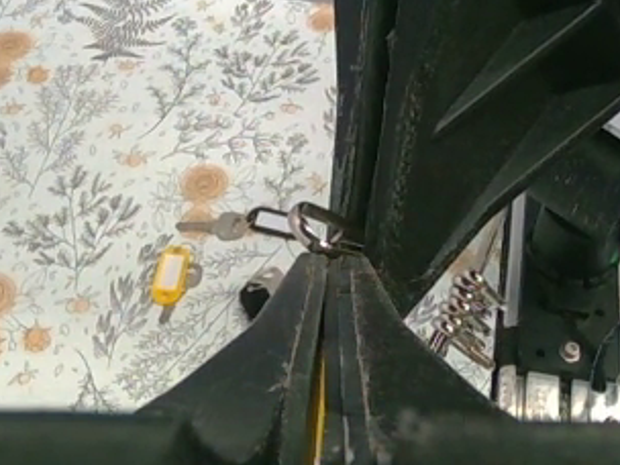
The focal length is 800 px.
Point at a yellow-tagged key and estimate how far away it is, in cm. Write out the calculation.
Position in the image: (176, 260)
Edge pixels: (165, 306), (178, 246)
Size in the image = sqrt((178 - 165)**2 + (306 - 246)**2) = 61 px
Physical size ~ 4.7 cm
Distance = focal length * physical size / size in the image = 800 * 4.7 / 61 = 61.6 cm
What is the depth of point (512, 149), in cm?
17.5
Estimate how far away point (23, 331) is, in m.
0.560
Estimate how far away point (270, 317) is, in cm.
10.7
